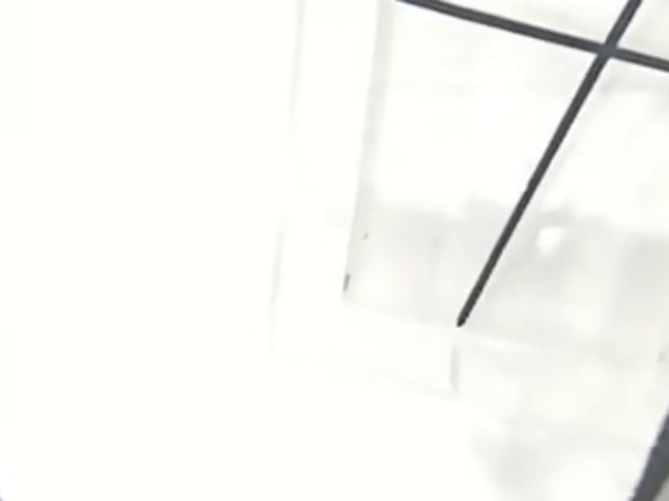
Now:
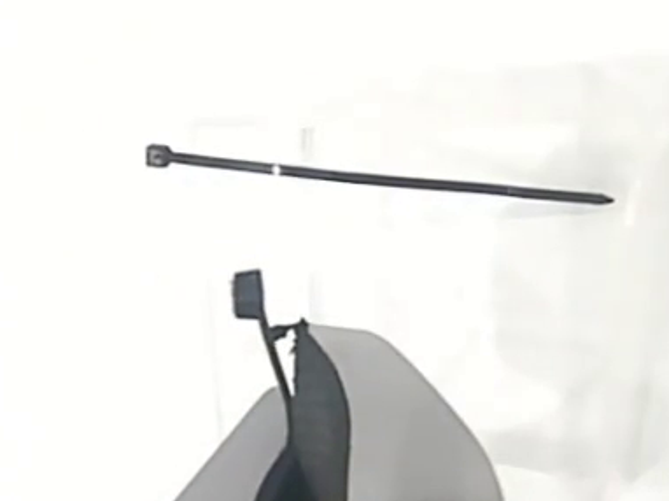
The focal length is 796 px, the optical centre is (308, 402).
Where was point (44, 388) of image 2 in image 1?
[22, 240]
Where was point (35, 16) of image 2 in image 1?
out of view
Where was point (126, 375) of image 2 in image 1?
[127, 233]
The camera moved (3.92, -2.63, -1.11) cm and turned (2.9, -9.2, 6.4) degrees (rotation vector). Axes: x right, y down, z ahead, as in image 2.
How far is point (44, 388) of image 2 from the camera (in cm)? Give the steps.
In image 1: (22, 240)
Lens distortion: small
Corrected for the turn = (22, 240) rotated by (-2.9, 9.2, -6.4) degrees = (148, 312)
Parallax in x = 148 - 44 = 104 px
Pixels from centre = 148 - 308 = -160 px
Depth = (focal length * move right - pixels from centre * move ahead) / parallax = (796 * 3.92 - (-160) * (-1.11)) / 104 = (3120.32 - 177.6) / 104 = 2942.72 / 104 = 28.3 cm
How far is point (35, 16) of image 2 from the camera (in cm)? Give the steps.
In image 1: out of view, so can't triangulate
Estimated depth: about 22.9 cm
